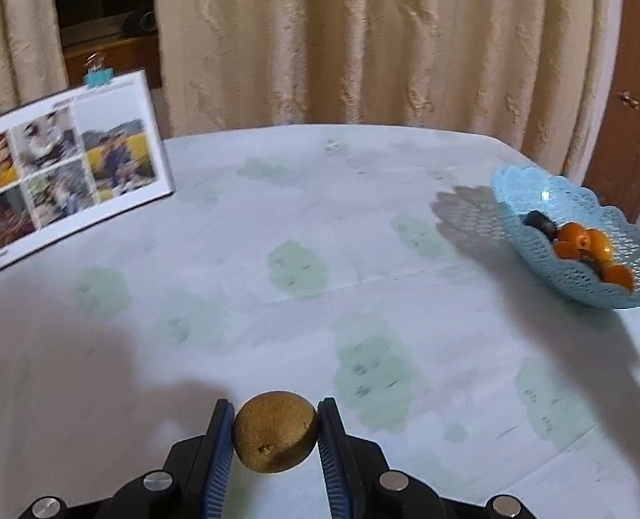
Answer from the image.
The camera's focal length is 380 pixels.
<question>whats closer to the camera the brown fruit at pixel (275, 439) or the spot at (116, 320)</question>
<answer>the brown fruit at pixel (275, 439)</answer>
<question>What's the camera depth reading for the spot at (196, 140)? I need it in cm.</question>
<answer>44.6 cm</answer>
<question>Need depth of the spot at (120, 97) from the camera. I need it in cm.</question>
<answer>31.6 cm</answer>
